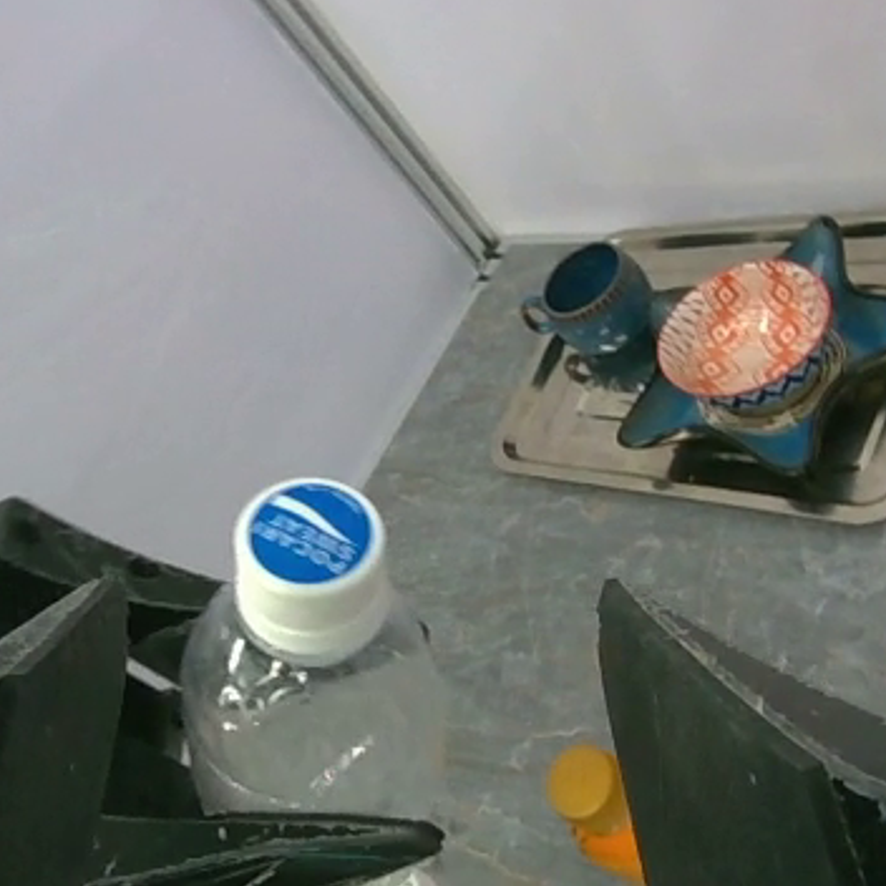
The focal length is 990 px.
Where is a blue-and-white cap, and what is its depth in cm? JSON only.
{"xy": [310, 537], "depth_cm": 19.3}
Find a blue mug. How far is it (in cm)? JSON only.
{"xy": [595, 300], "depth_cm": 78.0}
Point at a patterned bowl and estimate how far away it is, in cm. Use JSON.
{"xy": [746, 343], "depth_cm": 71.1}
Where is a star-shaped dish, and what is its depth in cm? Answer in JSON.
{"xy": [874, 325], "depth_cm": 64.5}
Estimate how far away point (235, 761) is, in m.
0.22
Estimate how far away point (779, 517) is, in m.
0.65
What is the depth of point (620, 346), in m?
0.81
